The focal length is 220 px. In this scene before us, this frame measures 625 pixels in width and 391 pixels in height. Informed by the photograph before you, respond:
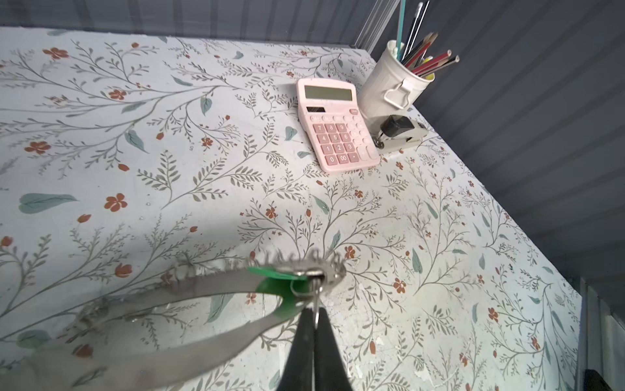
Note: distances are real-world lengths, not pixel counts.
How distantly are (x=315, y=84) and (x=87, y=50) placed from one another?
0.287m

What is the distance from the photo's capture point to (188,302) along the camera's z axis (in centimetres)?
18.5

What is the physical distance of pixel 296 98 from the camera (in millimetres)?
377

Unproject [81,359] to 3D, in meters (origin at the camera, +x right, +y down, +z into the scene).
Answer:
(-0.156, 0.103, 0.148)

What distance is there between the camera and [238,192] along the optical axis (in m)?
0.251

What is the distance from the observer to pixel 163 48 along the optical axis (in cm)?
31.3

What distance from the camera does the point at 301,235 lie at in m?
0.257

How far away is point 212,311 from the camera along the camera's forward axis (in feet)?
0.619

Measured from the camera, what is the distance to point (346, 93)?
38.0cm

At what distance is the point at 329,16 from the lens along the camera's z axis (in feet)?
1.671

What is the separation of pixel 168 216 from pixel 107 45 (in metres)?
0.240

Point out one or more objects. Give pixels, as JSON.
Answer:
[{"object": "keyring", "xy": [209, 281]}]

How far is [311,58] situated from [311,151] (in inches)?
9.71

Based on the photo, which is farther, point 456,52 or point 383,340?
point 456,52

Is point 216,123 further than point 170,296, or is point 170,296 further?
point 216,123

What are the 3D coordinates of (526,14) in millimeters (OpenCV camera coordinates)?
(393, -311, 402)

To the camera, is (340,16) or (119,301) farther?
(340,16)

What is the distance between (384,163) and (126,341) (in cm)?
38.1
